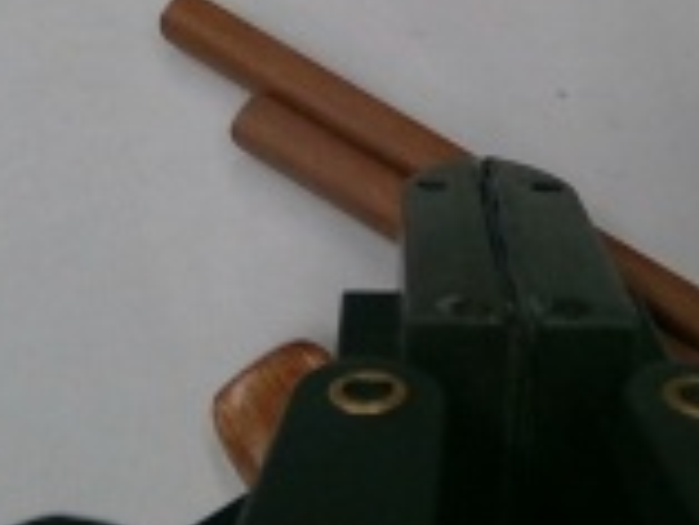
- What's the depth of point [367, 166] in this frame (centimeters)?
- Approximately 12.3 centimeters
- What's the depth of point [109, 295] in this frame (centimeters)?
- Approximately 12.6 centimeters
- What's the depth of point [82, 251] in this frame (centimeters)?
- Approximately 12.8 centimeters
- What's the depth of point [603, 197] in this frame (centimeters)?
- Approximately 12.2 centimeters
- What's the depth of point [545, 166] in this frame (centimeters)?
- Approximately 12.4 centimeters
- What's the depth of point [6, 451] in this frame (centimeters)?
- Approximately 12.0 centimeters
